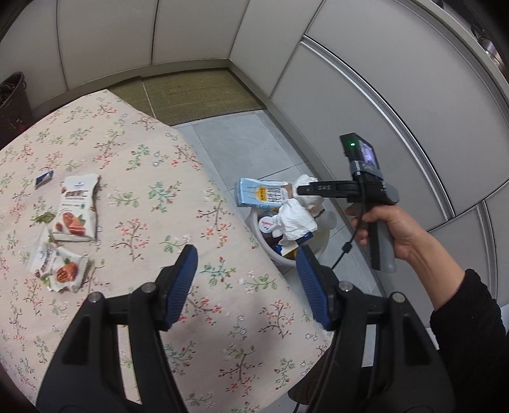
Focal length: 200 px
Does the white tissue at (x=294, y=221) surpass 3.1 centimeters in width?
yes
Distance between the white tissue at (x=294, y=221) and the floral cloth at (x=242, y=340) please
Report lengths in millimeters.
Close to 204 millimeters.
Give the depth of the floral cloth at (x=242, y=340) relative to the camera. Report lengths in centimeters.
19.6 centimeters.
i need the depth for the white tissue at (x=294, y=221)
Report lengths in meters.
Looks like 0.321 meters.
